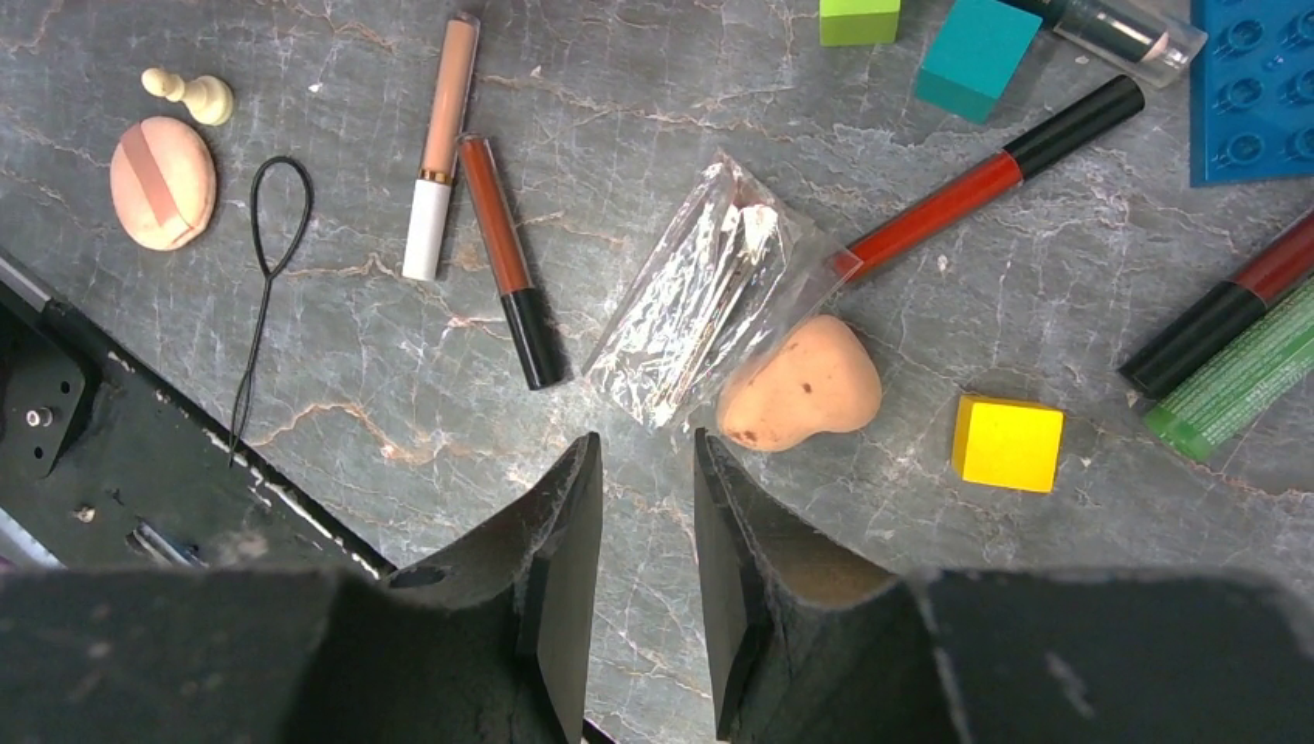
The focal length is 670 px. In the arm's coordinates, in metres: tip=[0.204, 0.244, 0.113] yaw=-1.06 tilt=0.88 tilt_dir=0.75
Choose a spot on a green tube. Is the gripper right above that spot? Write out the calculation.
Green tube: at (1262, 365)
Where the gripper would land: (718, 413)
Error right in the image ≈ 0.157 m
Error up in the image ≈ 0.019 m
Image right, in the arm's axes = (cos(yaw), sin(yaw)) = (cos(-1.06), sin(-1.06)) = (0.489, -0.872)
Image up, in the arm's axes = (-sin(yaw), cos(yaw)) = (0.872, 0.489)
Move = error right × image right + error up × image up = 0.157 × (0.489, -0.872) + 0.019 × (0.872, 0.489) = (0.093, -0.128) m
New position = tip + move = (0.204, 0.244) + (0.093, -0.128) = (0.297, 0.116) m
Distance to move = √(0.093² + (-0.128)²) = 0.158 m
Lined up (within 0.02 m)? 0.158 ≥ 0.02, so no
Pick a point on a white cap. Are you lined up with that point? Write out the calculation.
White cap: at (431, 197)
Where the gripper would land: (718, 413)
Error right in the image ≈ -0.117 m
Error up in the image ≈ 0.083 m
Image right, in the arm's axes = (cos(yaw), sin(yaw)) = (cos(-1.06), sin(-1.06)) = (0.489, -0.872)
Image up, in the arm's axes = (-sin(yaw), cos(yaw)) = (0.872, 0.489)
Move = error right × image right + error up × image up = -0.117 × (0.489, -0.872) + 0.083 × (0.872, 0.489) = (0.015, 0.143) m
New position = tip + move = (0.204, 0.244) + (0.015, 0.143) = (0.219, 0.387) m
Distance to move = √(0.015² + 0.143²) = 0.144 m
Lined up (within 0.02 m)? 0.144 ≥ 0.02, so no
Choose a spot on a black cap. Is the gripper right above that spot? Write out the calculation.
Black cap: at (522, 303)
Where the gripper would land: (718, 413)
Error right in the image ≈ -0.077 m
Error up in the image ≈ 0.040 m
Image right, in the arm's axes = (cos(yaw), sin(yaw)) = (cos(-1.06), sin(-1.06)) = (0.489, -0.872)
Image up, in the arm's axes = (-sin(yaw), cos(yaw)) = (0.872, 0.489)
Move = error right × image right + error up × image up = -0.077 × (0.489, -0.872) + 0.040 × (0.872, 0.489) = (-0.003, 0.087) m
New position = tip + move = (0.204, 0.244) + (-0.003, 0.087) = (0.201, 0.331) m
Distance to move = √((-0.003)² + 0.087²) = 0.087 m
Lined up (within 0.02 m)? 0.087 ≥ 0.02, so no
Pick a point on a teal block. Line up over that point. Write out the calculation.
Teal block: at (987, 31)
Where the gripper would land: (718, 413)
Error right in the image ≈ 0.082 m
Error up in the image ≈ 0.116 m
Image right, in the arm's axes = (cos(yaw), sin(yaw)) = (cos(-1.06), sin(-1.06)) = (0.489, -0.872)
Image up, in the arm's axes = (-sin(yaw), cos(yaw)) = (0.872, 0.489)
Move = error right × image right + error up × image up = 0.082 × (0.489, -0.872) + 0.116 × (0.872, 0.489) = (0.141, -0.015) m
New position = tip + move = (0.204, 0.244) + (0.141, -0.015) = (0.345, 0.229) m
Distance to move = √(0.141² + (-0.015)²) = 0.142 m
Already lined up (within 0.02 m)? 0.142 ≥ 0.02, so no
